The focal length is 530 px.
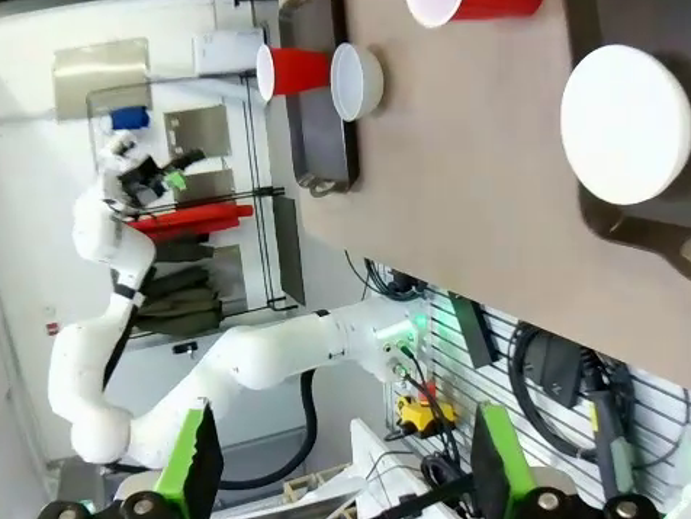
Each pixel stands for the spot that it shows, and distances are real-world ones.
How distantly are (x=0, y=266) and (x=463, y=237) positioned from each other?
4.38 meters

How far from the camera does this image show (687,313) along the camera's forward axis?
0.35 meters

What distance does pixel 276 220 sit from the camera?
436.0 cm

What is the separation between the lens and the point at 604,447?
0.57 metres

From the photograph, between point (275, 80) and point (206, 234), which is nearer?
point (275, 80)

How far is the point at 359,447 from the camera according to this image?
4.357ft

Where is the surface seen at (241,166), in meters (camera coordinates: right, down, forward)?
(-0.856, -0.772, 4.262)

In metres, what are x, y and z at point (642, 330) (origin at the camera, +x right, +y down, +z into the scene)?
(0.254, 0.059, 0.400)

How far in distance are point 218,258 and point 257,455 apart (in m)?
1.83

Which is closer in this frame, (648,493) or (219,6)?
(648,493)

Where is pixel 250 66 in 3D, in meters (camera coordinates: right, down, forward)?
(-0.755, -1.551, 3.992)

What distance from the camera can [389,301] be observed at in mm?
1065

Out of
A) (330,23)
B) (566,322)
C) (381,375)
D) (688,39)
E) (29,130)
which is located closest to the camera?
(688,39)

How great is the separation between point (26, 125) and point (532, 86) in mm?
4303

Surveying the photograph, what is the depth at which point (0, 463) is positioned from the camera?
329.3 cm

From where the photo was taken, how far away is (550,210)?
0.48 metres

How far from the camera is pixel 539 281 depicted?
51.7 centimetres

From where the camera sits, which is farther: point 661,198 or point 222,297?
point 222,297

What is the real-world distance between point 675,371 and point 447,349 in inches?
24.63

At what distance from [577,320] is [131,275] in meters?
0.90

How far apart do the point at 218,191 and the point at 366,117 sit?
362.7cm

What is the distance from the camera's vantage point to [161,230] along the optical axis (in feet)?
13.11

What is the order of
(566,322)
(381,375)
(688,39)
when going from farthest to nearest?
(381,375) > (566,322) > (688,39)
